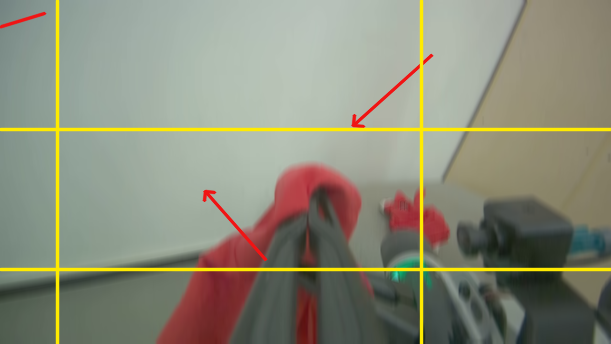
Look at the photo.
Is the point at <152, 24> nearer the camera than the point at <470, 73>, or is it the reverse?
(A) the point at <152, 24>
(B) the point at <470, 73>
(A)
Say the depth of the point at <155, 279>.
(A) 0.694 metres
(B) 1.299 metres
(A)
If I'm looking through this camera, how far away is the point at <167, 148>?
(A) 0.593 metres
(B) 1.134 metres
(A)
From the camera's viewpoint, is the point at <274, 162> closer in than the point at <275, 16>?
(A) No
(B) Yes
(A)
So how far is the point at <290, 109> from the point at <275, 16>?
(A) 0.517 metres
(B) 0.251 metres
(B)
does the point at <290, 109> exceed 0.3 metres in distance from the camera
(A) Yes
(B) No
(A)
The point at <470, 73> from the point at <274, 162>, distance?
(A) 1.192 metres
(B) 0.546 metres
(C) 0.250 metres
(A)
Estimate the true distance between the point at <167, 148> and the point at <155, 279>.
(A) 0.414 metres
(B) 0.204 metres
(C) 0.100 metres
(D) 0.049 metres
(A)
